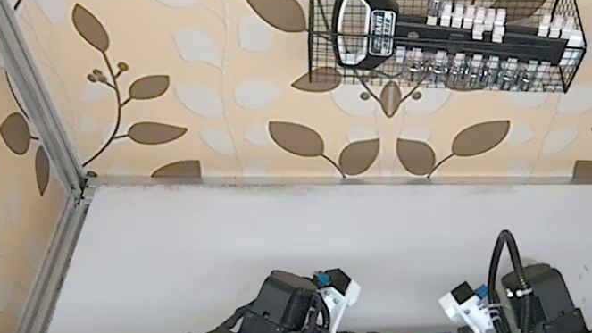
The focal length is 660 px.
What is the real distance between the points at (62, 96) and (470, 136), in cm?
71.6
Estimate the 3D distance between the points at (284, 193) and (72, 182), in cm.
40.5
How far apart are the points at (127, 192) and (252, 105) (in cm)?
30.0
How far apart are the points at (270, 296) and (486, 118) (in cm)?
62.2
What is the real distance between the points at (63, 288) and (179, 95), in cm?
37.7
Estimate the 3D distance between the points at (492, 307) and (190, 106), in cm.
63.8
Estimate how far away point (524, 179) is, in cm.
125.7
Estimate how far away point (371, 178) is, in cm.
126.1
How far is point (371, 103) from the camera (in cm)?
113.2
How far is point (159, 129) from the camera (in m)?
1.175
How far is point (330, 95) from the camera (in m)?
1.117
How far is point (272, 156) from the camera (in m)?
1.218
